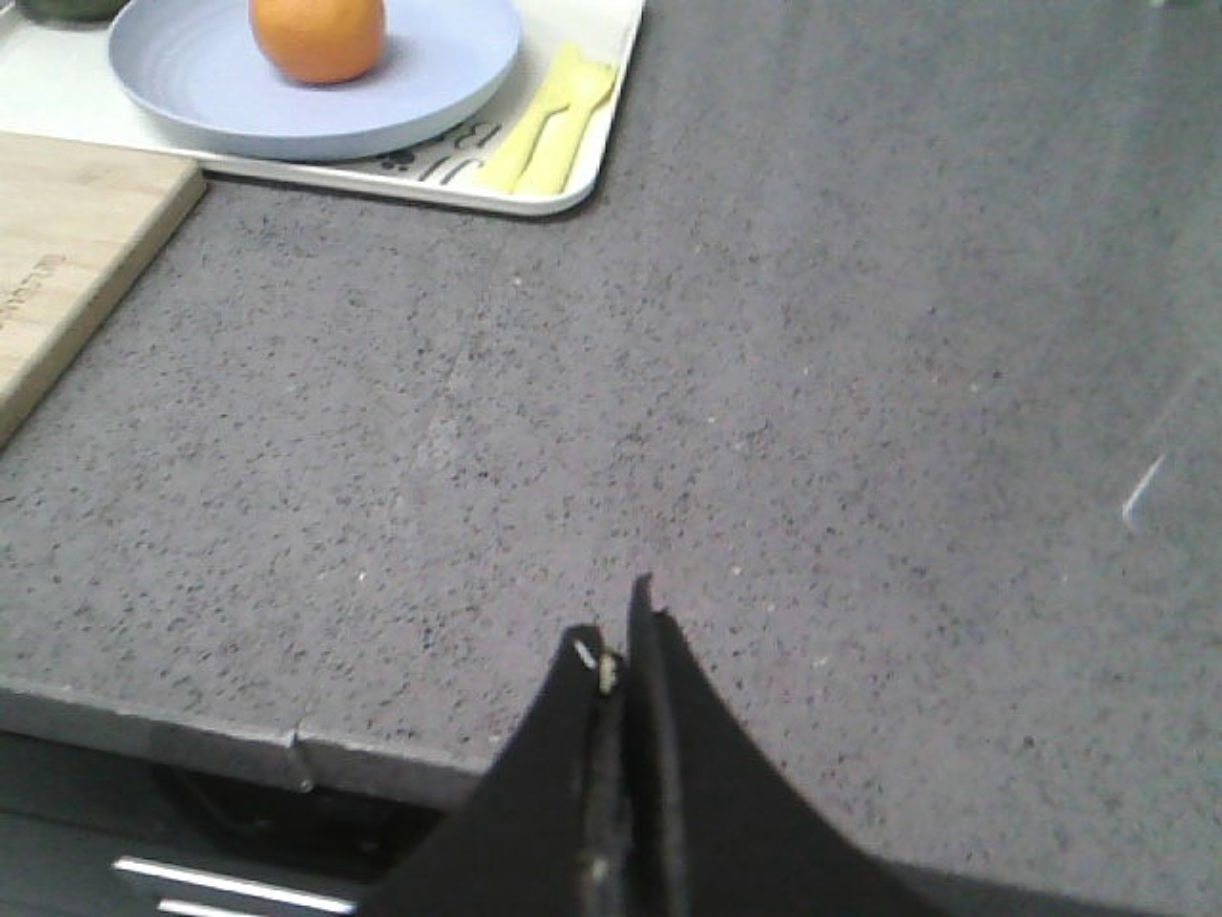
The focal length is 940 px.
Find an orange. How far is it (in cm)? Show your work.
Location: (319, 39)
Endpoints: (258, 42), (384, 42)
Size in pixels = 384 - 258 = 126 px
Real size ≈ 6.7 cm
Depth = focal length * real size / size in pixels = 940 * 6.7 / 126 = 50.0 cm
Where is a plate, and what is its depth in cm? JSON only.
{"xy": [188, 62], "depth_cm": 55.8}
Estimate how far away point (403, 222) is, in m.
0.471
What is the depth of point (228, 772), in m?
0.314
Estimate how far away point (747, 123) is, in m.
0.552
